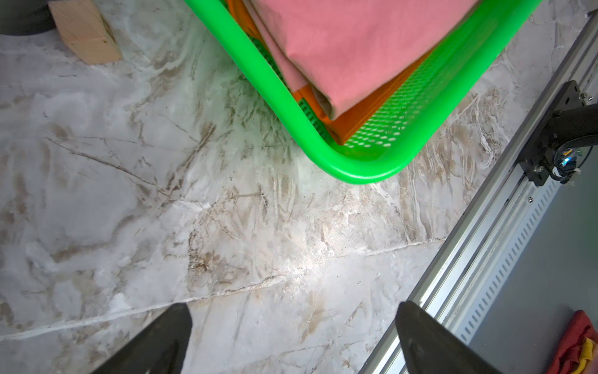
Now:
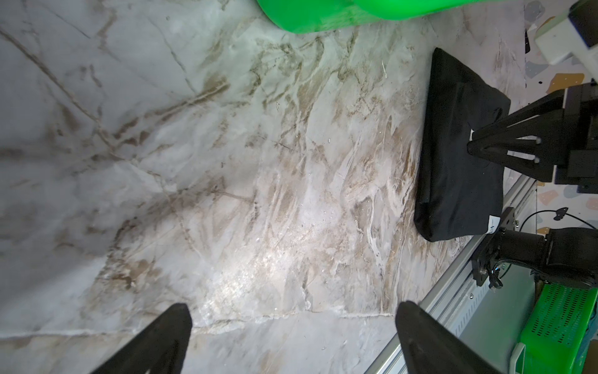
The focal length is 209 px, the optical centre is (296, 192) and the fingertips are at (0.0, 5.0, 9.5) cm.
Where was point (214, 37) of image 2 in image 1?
[195, 100]
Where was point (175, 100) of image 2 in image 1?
[188, 152]
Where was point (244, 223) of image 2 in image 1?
[260, 210]
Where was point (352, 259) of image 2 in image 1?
[361, 207]
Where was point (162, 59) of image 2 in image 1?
[173, 132]
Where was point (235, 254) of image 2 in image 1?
[261, 232]
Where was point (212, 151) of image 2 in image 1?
[221, 173]
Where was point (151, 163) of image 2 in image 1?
[190, 195]
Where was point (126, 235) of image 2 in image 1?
[193, 241]
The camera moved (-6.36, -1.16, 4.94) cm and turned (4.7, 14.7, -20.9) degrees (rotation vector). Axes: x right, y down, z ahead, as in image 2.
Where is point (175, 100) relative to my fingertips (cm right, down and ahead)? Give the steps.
In image 1: (188, 152)
Lens distortion: small
With the camera's turn undone = (188, 152) rotated by (-4.7, -14.7, 20.9) degrees = (136, 112)
Shift in x = 136 - 175 = -39 px
Pixels from centre = 136 - 296 = -160 px
Depth = (focal length * move right - pixels from centre * move ahead) / shift = (209 * (-6.36) - (-160) * 4.94) / (-39) = (-1329.24 - (-790.4)) / (-39) = -538.84 / (-39) = 13.8 cm
Right of the camera: about -8.0 cm
Down from the camera: about -5.7 cm
Offset = (right, down, depth) - fingertips = (-8.0, -5.7, 13.8) - (0.0, 5.0, 9.5) = (-8.0, -10.7, 4.3) cm
Between the fingers? no
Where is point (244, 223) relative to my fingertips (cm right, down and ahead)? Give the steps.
In image 1: (260, 210)
Lens distortion: small
With the camera's turn undone = (260, 210) rotated by (-4.7, -14.7, 20.9) degrees = (194, 204)
Shift in x = 194 - 244 = -50 px
Pixels from centre = 194 - 296 = -102 px
Depth = (focal length * move right - pixels from centre * move ahead) / shift = (209 * (-6.36) - (-102) * 4.94) / (-50) = (-1329.24 - (-503.88)) / (-50) = -825.36 / (-50) = 16.5 cm
Right of the camera: about -4.0 cm
Down from the camera: about 2.3 cm
Offset = (right, down, depth) - fingertips = (-4.0, 2.3, 16.5) - (0.0, 5.0, 9.5) = (-4.0, -2.7, 7.0) cm
Between the fingers? no
